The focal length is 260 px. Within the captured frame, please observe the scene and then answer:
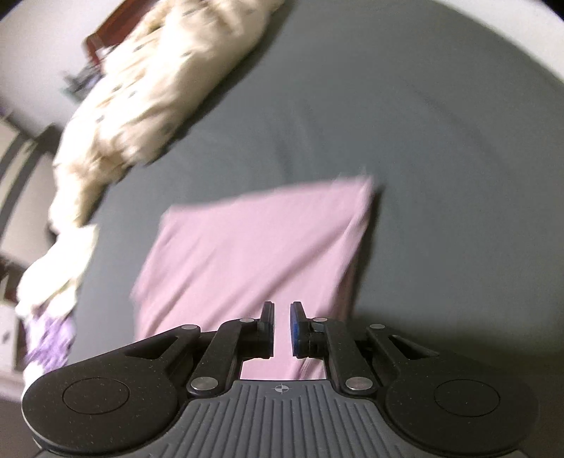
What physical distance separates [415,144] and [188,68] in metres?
0.453

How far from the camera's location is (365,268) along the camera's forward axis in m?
0.204

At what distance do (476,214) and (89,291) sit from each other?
66.9 centimetres

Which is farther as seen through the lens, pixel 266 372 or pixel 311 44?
pixel 311 44

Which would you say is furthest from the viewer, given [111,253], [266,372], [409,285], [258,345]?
[111,253]

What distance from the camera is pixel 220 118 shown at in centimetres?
43.6

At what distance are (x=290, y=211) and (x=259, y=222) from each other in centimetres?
3.7

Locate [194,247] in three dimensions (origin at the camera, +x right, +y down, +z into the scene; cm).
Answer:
(-10.9, 0.4, 31.7)

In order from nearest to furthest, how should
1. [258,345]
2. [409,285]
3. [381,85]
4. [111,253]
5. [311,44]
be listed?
[258,345]
[409,285]
[381,85]
[311,44]
[111,253]

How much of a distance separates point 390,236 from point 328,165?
0.347ft

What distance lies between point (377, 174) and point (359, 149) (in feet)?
0.134

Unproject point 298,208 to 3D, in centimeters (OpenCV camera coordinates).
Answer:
(1.6, -3.5, 25.6)

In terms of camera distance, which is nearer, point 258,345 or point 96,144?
point 258,345

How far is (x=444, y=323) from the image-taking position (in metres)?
0.156

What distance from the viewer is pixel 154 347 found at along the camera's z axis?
73mm

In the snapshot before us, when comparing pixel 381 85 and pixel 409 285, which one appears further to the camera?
pixel 381 85

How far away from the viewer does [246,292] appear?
251mm

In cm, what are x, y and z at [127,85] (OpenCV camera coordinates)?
(-40.6, -42.0, 51.1)

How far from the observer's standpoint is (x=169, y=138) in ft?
1.641

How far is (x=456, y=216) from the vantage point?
177 mm

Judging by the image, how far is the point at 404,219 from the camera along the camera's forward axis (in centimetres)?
20.2

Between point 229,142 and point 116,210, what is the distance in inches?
13.87

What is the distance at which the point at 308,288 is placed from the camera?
0.218 m
